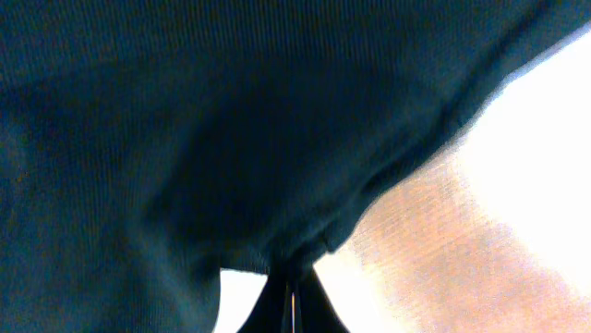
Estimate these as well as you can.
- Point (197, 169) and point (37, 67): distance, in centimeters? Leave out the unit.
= 4.6
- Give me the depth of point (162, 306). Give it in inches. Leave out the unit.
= 4.5
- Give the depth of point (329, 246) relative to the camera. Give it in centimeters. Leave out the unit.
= 10.8
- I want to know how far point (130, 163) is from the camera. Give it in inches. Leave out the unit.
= 3.4
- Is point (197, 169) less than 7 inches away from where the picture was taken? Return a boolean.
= True
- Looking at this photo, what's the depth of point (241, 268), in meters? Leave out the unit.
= 0.111
